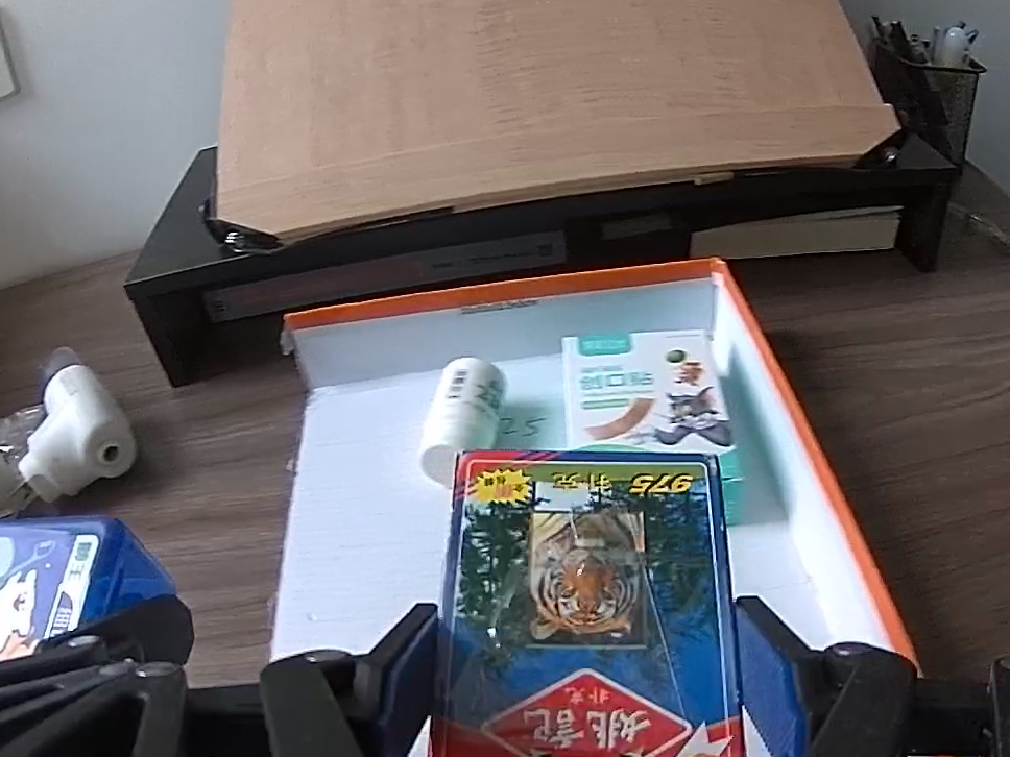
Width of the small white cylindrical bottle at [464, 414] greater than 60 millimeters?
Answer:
no
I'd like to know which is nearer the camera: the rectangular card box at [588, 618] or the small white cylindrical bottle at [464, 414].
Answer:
the rectangular card box
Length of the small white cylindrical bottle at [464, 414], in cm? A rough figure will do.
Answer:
~6 centimeters
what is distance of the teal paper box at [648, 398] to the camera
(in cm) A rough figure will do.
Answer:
~34 centimeters
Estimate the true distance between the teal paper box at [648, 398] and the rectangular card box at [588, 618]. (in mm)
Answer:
~210 millimeters
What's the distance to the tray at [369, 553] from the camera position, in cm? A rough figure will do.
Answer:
~32 centimeters
